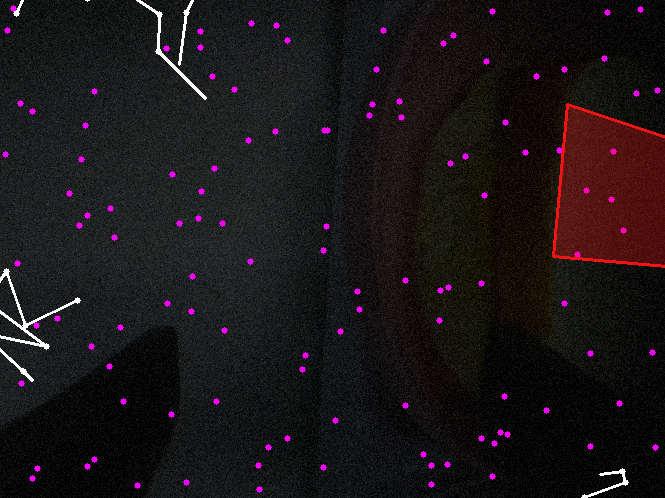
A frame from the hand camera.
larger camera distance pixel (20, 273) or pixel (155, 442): pixel (20, 273)
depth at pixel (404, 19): 0.204 meters
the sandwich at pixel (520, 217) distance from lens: 0.200 meters
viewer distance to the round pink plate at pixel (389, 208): 0.201 meters
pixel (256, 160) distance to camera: 0.234 meters
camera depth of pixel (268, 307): 0.241 meters
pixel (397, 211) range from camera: 0.203 meters
